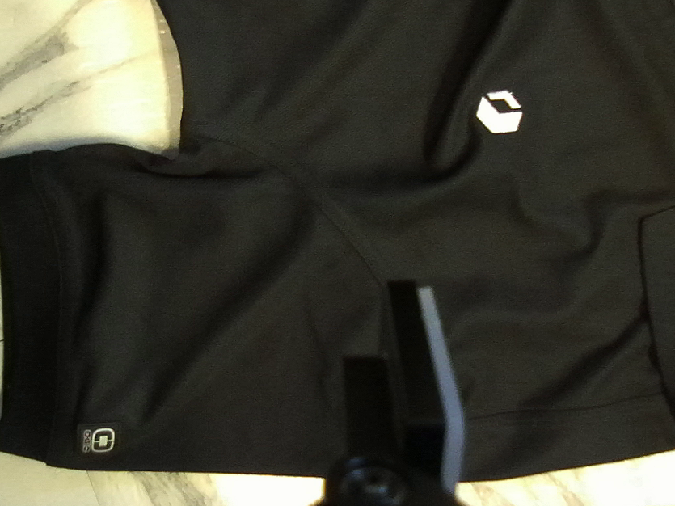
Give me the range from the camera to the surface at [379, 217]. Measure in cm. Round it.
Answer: 43 centimeters.
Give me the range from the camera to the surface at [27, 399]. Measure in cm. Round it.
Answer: 44 centimeters.
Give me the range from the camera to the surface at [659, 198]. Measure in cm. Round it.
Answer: 42 centimeters.
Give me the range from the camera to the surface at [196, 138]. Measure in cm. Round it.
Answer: 43 centimeters.
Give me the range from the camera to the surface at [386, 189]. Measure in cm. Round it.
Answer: 43 centimeters.
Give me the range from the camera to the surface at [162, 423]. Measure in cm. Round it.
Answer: 44 centimeters.
